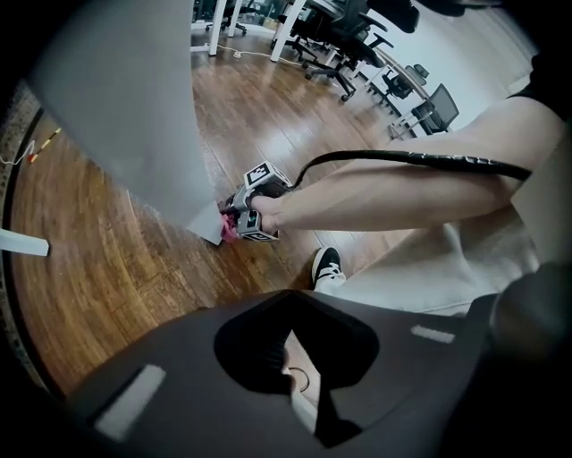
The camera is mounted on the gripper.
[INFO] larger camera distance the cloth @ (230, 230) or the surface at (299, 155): The surface at (299, 155).
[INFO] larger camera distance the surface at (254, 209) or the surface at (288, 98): The surface at (288, 98).
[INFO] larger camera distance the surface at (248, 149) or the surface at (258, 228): The surface at (248, 149).
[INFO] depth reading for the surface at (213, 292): 35 cm.
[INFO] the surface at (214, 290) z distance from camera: 35 cm.
